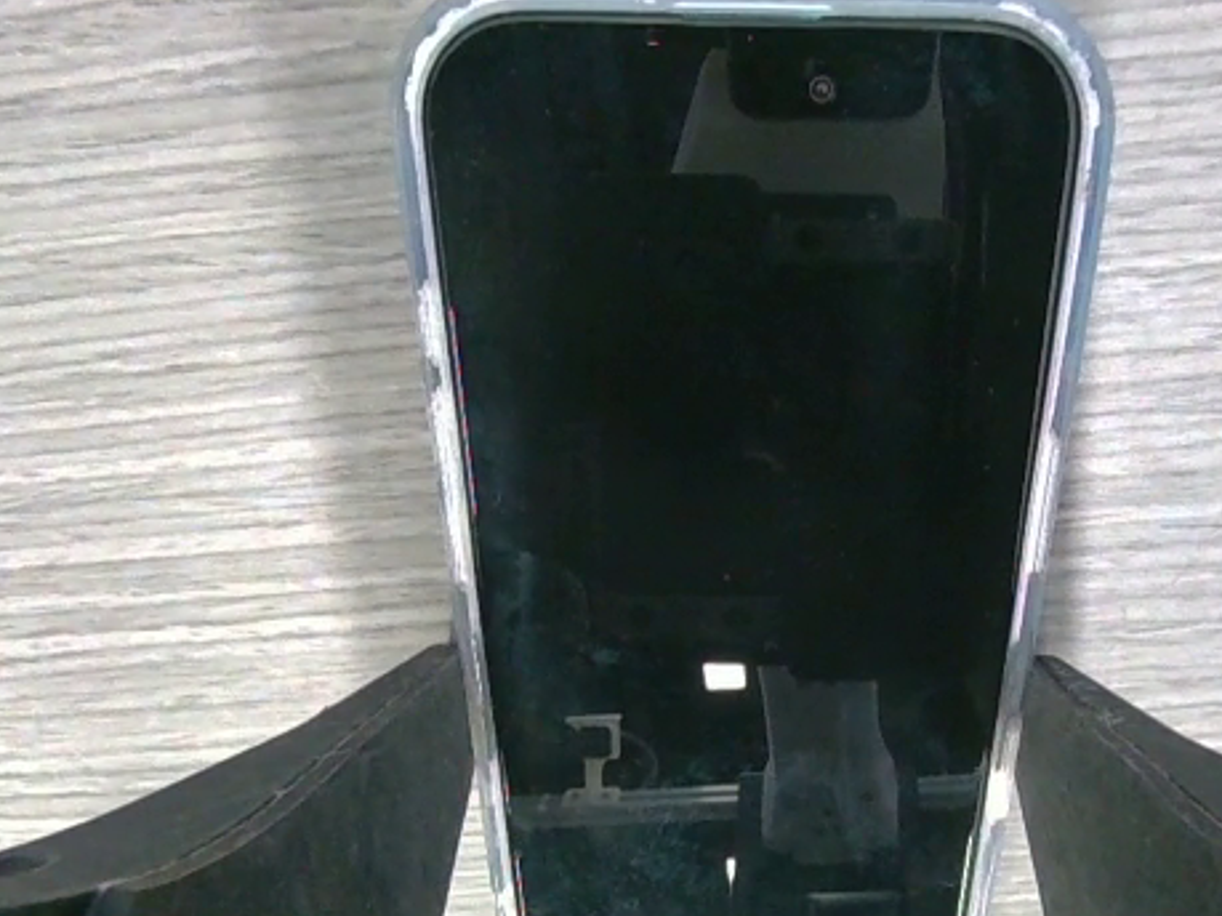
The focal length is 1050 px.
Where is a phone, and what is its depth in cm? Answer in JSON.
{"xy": [752, 493], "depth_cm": 13.2}
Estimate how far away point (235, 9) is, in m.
0.114
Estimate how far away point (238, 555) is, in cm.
14.4
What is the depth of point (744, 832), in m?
0.155
